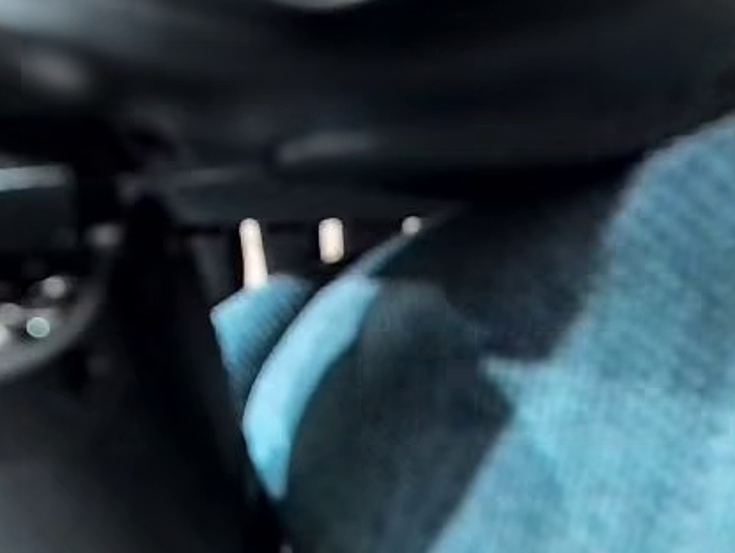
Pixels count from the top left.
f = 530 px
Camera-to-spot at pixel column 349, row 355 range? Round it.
0.08 m
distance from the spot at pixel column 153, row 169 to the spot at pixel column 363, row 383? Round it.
0.04 m
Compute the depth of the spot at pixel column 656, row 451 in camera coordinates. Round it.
0.07 m
